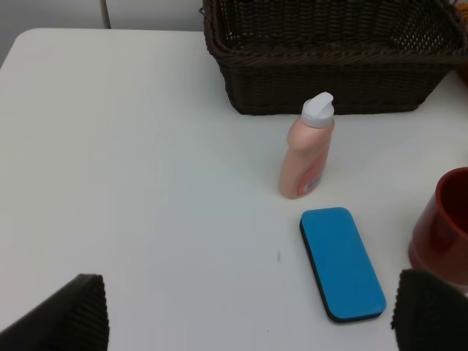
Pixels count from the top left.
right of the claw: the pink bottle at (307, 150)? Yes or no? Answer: Yes.
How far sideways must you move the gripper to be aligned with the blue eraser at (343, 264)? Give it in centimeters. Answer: I'd say 9.5 cm right.
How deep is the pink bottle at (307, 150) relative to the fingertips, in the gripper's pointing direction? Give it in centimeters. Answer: About 28.7 cm along the axis.
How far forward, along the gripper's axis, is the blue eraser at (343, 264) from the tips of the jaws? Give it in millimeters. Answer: Around 243 mm forward.
